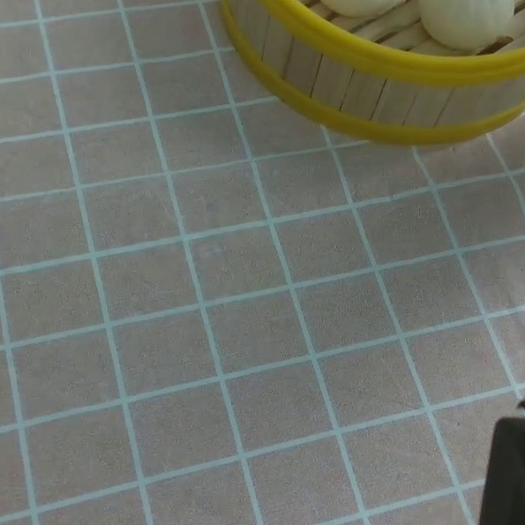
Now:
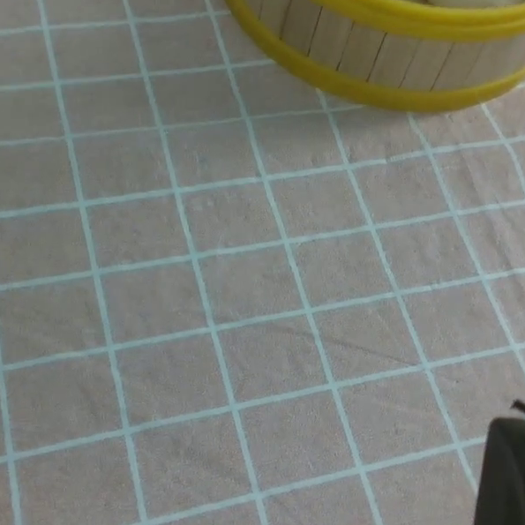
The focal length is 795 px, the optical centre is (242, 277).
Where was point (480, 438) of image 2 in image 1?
[479, 480]
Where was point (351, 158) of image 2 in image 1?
[355, 196]
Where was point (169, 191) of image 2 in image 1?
[178, 239]
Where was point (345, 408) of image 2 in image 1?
[349, 453]
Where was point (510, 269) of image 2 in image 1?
[512, 307]
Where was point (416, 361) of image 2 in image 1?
[419, 404]
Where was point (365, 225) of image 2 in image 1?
[369, 266]
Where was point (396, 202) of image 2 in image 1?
[400, 241]
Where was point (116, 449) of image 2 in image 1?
[132, 501]
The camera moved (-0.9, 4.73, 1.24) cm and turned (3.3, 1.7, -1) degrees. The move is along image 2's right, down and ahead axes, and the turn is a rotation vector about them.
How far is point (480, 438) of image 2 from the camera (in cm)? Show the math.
In image 1: (479, 480)
Lens distortion: small
Corrected for the turn = (479, 480) rotated by (-3.3, -1.7, 1) degrees = (453, 532)
Disparity in y = 532 - 438 = 94 px
Pixels from centre = 532 - 277 = 255 px
Depth = (focal length × move down - pixels from centre × move ahead) / disparity = (795 × 4.73 - 255 × 1.24) / 94 = (3760.35 - 316.2) / 94 = 3444.15 / 94 = 36.6 cm
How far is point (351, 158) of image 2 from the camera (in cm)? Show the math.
In image 1: (355, 196)
Lens distortion: small
Corrected for the turn = (355, 196) rotated by (-3.3, -1.7, 1) degrees = (332, 244)
Disparity in y = 244 - 158 = 86 px
Pixels from centre = 244 - 277 = -33 px
Depth = (focal length × move down - pixels from centre × move ahead) / disparity = (795 × 4.73 - (-33) × 1.24) / 86 = (3760.35 - (-40.92)) / 86 = 3801.27 / 86 = 44.2 cm
